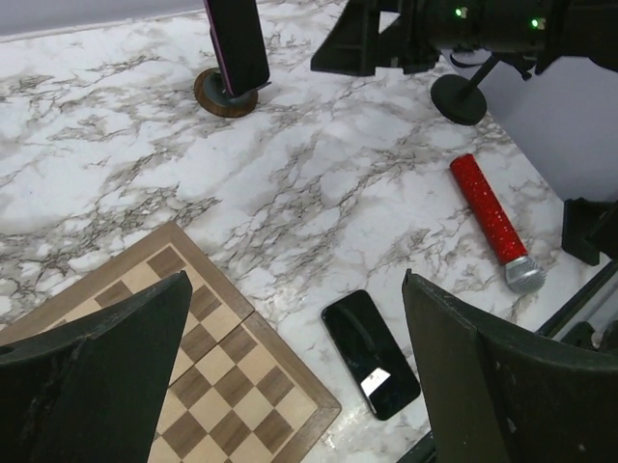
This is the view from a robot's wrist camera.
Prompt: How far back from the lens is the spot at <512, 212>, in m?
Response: About 0.634 m.

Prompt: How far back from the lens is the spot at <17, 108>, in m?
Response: About 0.465 m.

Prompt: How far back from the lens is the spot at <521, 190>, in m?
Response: About 0.663 m.

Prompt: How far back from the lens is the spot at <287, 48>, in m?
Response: About 0.641 m.

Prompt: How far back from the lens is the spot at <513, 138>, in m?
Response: About 0.754 m.

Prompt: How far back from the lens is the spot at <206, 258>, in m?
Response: About 0.431 m.

